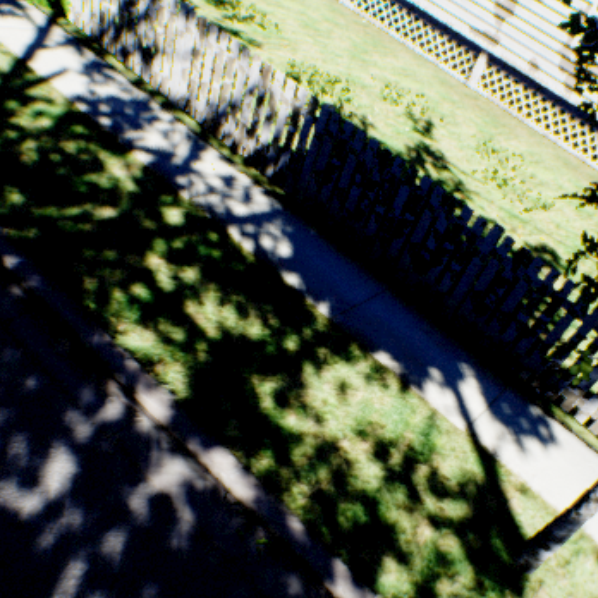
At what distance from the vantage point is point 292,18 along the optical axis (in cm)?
1480

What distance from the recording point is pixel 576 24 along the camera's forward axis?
2314 millimetres

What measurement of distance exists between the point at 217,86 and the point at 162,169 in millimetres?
1635

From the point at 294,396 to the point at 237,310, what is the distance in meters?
1.12

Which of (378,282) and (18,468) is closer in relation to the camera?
(18,468)

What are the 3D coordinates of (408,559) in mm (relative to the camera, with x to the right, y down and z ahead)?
(790, 1902, 3710)

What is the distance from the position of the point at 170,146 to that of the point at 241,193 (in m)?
1.10

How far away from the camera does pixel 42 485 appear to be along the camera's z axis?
144 inches

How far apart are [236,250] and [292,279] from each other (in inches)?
26.4

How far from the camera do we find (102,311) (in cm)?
487

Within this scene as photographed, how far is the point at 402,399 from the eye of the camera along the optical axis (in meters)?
5.04

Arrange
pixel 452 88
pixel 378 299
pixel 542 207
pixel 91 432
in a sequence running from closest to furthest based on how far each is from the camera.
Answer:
pixel 91 432, pixel 378 299, pixel 542 207, pixel 452 88

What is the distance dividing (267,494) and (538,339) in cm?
455

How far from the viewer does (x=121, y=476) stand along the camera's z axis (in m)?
3.83

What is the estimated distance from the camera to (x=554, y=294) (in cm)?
550

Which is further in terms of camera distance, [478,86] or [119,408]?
[478,86]

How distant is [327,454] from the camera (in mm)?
4287

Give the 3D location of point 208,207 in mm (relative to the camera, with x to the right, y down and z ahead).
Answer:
(-968, -979, 6664)

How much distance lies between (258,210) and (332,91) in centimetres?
549

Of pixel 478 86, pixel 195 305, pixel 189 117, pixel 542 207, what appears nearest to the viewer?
pixel 195 305

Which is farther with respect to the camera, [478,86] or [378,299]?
[478,86]

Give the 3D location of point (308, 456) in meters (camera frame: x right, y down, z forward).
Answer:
(0.08, 1.25, 4.23)

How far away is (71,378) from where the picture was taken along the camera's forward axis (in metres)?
4.39
